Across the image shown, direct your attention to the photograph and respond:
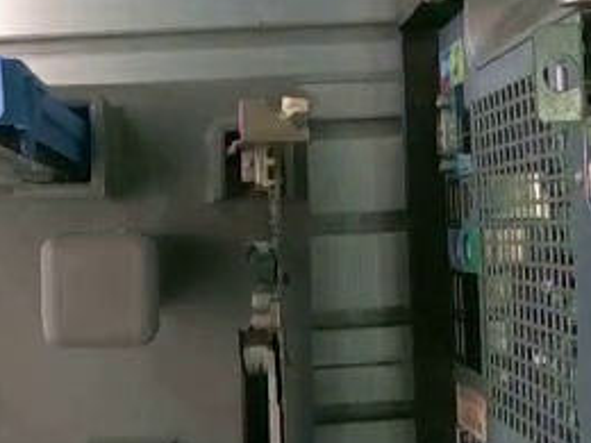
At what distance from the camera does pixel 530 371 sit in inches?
10.88

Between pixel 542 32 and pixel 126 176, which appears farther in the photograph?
pixel 126 176

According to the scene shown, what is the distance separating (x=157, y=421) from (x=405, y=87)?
169mm

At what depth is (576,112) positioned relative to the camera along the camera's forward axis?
226 millimetres

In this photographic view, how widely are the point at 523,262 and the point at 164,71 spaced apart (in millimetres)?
172

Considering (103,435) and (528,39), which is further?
(103,435)

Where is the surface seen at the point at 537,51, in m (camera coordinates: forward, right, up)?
(0.226, 0.059, 0.042)

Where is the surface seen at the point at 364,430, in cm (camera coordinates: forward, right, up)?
(37.7, 2.9, -8.8)

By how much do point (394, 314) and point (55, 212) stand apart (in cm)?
14.7

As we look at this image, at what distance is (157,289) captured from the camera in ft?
0.756

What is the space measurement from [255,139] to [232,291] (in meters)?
0.130

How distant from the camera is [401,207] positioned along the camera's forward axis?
1.243 ft

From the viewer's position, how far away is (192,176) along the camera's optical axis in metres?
0.366

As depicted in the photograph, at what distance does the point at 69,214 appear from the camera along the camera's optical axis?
360 mm

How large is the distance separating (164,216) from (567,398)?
0.181m

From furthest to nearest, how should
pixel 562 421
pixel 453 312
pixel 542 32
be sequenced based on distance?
pixel 453 312 > pixel 562 421 > pixel 542 32

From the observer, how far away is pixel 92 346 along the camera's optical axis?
0.742 feet

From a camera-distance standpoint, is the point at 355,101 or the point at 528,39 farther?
the point at 355,101

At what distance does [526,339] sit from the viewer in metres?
0.279

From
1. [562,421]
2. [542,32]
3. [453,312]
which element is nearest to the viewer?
[542,32]

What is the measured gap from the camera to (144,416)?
36.4cm

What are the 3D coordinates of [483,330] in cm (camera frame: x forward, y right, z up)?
(32.1, 6.6, -3.9)

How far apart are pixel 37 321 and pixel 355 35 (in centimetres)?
17.7
